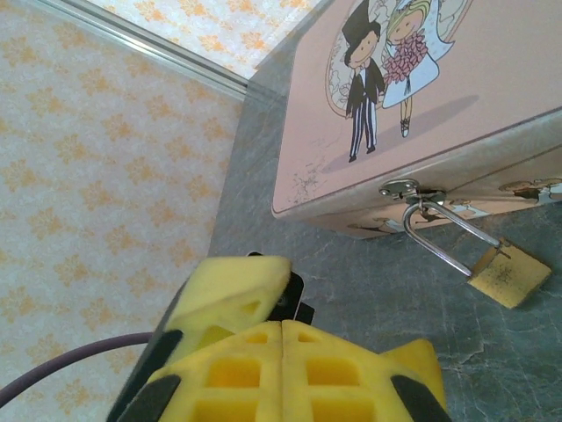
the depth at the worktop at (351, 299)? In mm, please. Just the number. 292
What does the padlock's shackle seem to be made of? Shiny metal
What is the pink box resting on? The pink box is on a dark grey, marbled surface.
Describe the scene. A pink box with a cartoon bride and groom on its lid sits on a dark grey, marbled surface, with a padlock hanging from its clasp. Yellow gripper fingers reach in from the bottom, and a dark cable runs in from the left. Behind is a pale wall covering with an orange floral pattern.
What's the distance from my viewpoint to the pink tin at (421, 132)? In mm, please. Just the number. 159
